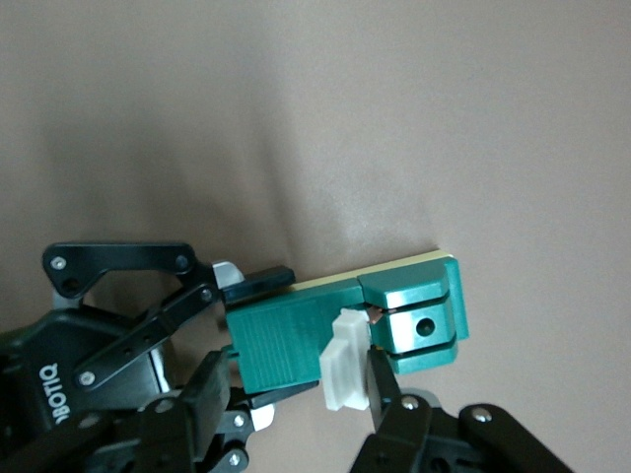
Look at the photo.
Prompt: Depth estimate for the spot at (237, 195), please. Answer in millimeters. Leave out the unit.
Response: 206

Prompt: So how far away from us is the spot at (482, 190) in this picture? Answer in millimeters. Leave out the unit.
Response: 215

Prompt: Find the depth of the spot at (537, 434). Answer in millimeters. Leave out the unit.
Response: 234

Prompt: At what distance from the camera does the spot at (483, 279) appear? Answer in millimeters. Leave out the unit.
Response: 221

Prompt: What's the camera depth reading for the spot at (26, 205)? Answer in millimeters. Leave out the unit.
Response: 199

